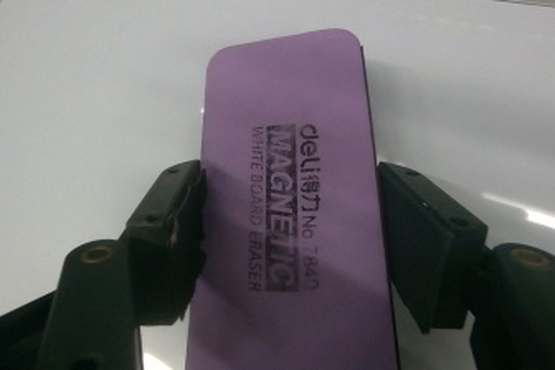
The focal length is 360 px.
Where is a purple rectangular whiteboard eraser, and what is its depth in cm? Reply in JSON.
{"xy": [289, 311], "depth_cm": 7.8}
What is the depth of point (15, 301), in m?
0.141
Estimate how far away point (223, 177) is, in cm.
9.3
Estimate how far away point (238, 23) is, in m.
0.160
